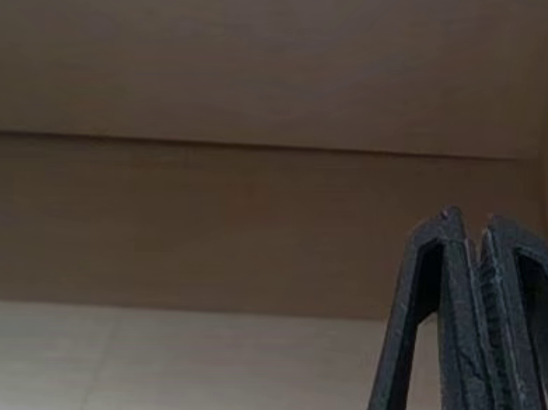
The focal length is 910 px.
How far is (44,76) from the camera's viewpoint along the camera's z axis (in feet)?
4.72

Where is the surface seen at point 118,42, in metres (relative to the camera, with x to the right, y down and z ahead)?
(-0.219, -0.235, 1.390)

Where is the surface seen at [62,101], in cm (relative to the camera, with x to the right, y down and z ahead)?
(-31.4, -15.6, 146.1)

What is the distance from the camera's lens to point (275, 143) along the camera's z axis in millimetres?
1440

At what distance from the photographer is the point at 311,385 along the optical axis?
1.04 metres

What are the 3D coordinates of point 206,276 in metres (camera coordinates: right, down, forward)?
(-0.083, 0.094, 1.211)

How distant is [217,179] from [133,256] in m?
0.20

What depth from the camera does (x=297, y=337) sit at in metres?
1.11

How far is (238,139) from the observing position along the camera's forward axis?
1447 millimetres

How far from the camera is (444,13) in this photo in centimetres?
127.8

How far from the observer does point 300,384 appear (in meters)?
1.05

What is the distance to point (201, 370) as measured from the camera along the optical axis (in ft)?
3.53

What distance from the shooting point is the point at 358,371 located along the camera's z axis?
1.05m
